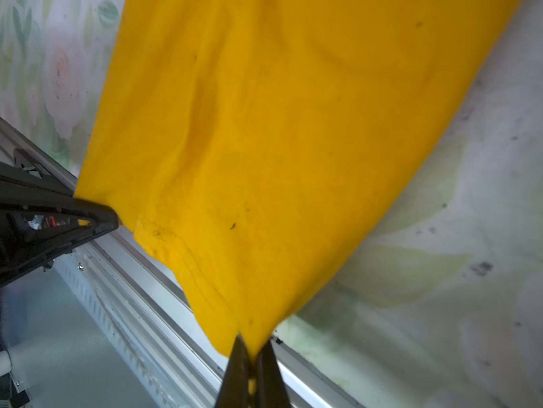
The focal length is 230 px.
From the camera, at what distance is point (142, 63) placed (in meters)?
0.135

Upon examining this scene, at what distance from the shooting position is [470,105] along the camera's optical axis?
3.54 inches

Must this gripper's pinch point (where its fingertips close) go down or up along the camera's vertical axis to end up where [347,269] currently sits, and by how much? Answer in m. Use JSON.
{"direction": "up", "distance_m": 0.026}

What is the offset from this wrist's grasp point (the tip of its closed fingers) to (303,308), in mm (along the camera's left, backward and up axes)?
(-26, -32, 2)

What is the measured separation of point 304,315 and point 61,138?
0.326 m

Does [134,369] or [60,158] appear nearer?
[134,369]

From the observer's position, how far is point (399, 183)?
9.8 centimetres

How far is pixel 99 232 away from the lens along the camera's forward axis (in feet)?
0.498

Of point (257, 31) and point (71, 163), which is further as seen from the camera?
point (71, 163)

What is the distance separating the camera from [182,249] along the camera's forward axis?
136mm

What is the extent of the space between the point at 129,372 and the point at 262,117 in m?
0.270

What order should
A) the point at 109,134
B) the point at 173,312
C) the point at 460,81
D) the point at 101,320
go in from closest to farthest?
the point at 460,81 < the point at 109,134 < the point at 173,312 < the point at 101,320

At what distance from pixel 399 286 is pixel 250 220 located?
7.2 cm

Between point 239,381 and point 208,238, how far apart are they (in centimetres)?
7.2

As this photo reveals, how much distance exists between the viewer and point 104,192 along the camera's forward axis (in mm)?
148

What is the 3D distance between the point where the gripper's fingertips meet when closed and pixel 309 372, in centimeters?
5.4

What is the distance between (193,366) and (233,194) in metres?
0.140

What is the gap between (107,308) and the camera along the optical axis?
226mm

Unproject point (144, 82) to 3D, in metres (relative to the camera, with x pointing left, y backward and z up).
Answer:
(0.078, -0.137, 0.069)

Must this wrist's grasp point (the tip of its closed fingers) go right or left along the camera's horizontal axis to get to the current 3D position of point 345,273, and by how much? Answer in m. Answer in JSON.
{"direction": "right", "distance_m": 0.045}

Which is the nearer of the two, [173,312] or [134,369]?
[173,312]

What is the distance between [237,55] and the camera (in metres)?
0.113

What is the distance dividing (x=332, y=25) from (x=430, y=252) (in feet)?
0.308

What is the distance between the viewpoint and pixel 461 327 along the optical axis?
9.4 centimetres

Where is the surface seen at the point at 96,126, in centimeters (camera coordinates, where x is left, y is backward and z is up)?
(11.6, -14.4, 4.7)

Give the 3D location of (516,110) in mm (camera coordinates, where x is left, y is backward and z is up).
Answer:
(-81, -85, 29)

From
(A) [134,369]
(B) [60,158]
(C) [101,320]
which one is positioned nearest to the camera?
(A) [134,369]
